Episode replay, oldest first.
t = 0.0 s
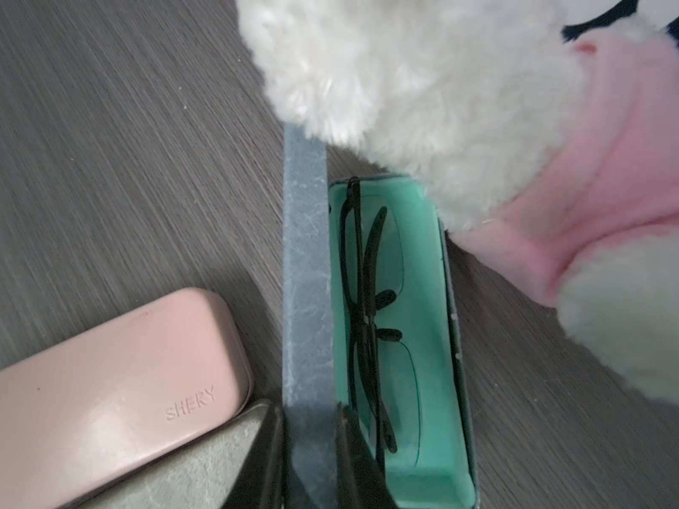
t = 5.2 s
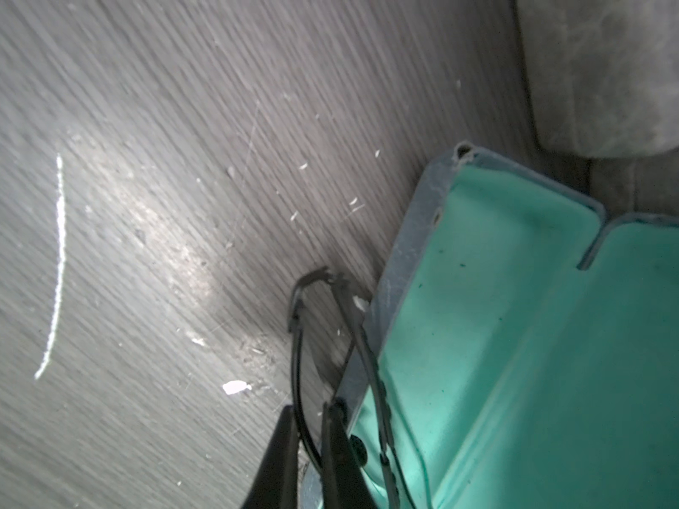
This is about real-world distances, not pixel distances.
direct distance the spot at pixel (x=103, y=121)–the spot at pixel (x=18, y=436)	4.7 inches
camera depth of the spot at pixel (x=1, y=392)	3.8 inches
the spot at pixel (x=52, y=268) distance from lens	3.5 inches
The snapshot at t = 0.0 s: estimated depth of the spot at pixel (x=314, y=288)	3.5 inches
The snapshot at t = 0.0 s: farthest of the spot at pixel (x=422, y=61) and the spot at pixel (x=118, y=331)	the spot at pixel (x=118, y=331)
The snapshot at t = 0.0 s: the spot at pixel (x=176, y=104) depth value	7.7 inches
